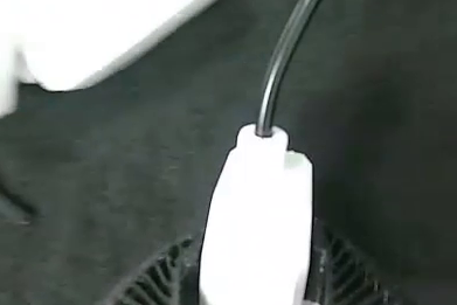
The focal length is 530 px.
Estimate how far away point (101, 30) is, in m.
0.123
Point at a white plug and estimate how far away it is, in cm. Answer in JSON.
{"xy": [258, 228], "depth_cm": 11.1}
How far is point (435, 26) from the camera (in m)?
0.140
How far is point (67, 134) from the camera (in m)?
0.150
